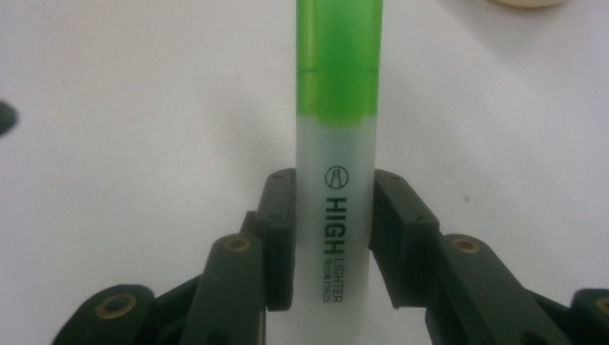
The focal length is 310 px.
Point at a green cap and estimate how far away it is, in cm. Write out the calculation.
Location: (336, 23)
Opposite edges: (298, 62), (378, 62)
Size in pixels = 378 - 298 = 80 px
True size ~ 2.1 cm
Distance = focal length * true size / size in pixels = 310 * 2.1 / 80 = 8.1 cm
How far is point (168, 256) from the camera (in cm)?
14.4
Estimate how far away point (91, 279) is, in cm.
13.9
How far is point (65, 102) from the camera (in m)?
0.17
